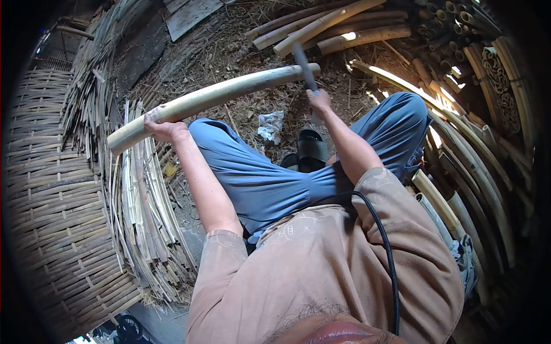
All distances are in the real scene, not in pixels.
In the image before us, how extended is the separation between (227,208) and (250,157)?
0.154m

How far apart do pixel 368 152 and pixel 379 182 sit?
109 mm

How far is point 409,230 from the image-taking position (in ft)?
0.524

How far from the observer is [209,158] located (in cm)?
45.3

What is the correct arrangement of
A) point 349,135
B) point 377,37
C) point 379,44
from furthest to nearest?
point 379,44 → point 377,37 → point 349,135

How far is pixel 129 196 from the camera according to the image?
2.716ft

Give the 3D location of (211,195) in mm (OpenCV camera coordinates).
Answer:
(-156, 48, 405)

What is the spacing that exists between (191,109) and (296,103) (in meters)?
0.492

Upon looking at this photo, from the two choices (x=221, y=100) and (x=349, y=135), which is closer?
(x=349, y=135)

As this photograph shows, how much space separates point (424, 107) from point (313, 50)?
65.0cm

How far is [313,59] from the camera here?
29.08 inches

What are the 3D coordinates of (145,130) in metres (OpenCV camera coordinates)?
(-0.338, -0.114, 0.350)

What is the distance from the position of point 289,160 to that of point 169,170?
0.763m

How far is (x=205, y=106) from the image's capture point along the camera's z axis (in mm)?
449

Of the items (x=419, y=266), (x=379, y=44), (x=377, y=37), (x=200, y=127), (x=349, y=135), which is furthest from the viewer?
(x=379, y=44)

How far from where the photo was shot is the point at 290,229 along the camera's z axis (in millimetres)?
363

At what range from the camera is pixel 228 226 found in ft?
1.299

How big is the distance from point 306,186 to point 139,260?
1.267 metres

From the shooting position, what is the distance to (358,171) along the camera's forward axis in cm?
36.0

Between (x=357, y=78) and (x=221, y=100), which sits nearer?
(x=221, y=100)

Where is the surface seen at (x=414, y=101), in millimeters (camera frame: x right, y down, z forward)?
(385, -205, 347)

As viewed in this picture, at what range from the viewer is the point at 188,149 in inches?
16.09
